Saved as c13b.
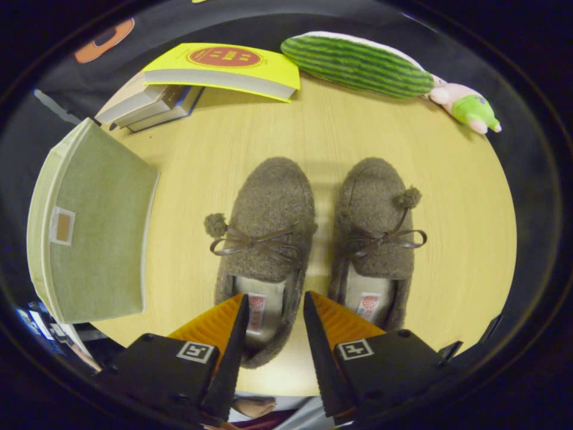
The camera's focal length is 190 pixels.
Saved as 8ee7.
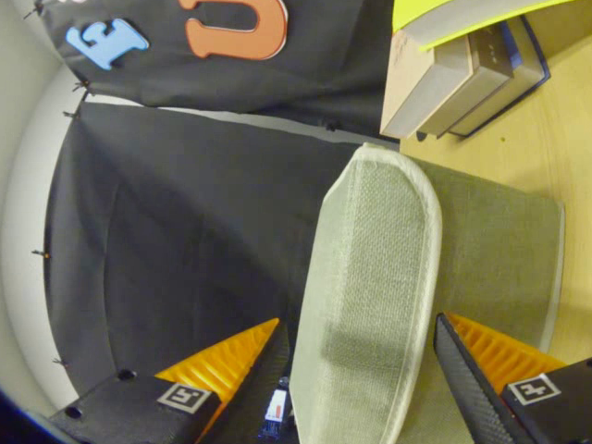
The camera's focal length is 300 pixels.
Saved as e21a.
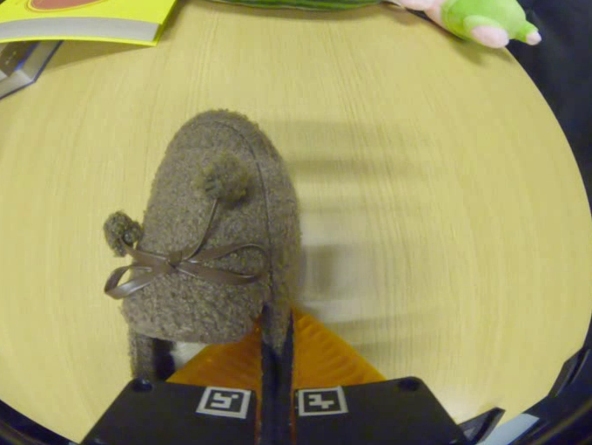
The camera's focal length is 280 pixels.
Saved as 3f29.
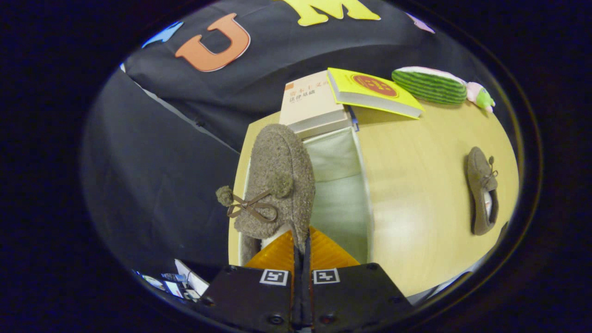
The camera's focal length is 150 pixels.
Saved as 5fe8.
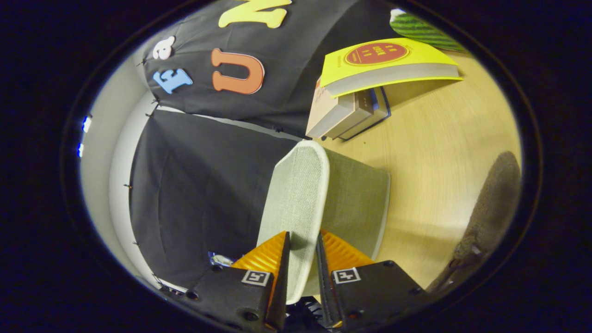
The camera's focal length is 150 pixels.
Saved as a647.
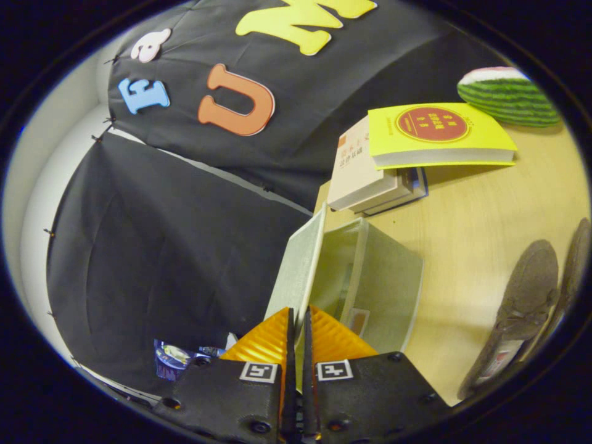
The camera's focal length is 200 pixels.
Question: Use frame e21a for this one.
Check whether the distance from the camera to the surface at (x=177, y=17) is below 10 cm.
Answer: no

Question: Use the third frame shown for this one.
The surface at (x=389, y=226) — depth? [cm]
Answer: 19 cm

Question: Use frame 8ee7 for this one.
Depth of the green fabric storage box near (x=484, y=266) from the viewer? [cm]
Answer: 15 cm

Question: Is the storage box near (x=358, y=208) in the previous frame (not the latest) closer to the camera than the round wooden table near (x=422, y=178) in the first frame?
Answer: yes

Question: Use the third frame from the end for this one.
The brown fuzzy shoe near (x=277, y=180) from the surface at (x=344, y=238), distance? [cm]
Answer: 25 cm

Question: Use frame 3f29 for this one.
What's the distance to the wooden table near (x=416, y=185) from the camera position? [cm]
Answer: 25 cm

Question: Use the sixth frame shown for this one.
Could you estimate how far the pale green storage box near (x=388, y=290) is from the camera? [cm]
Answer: 22 cm

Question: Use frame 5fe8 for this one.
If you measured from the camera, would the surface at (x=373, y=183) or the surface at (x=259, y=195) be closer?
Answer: the surface at (x=373, y=183)

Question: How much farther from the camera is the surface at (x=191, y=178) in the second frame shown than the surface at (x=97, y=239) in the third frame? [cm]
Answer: 85 cm

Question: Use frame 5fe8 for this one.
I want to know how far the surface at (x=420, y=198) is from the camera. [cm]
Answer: 16 cm

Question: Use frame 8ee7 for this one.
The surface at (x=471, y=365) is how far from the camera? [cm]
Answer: 8 cm

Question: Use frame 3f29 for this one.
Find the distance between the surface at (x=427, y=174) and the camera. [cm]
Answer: 25 cm

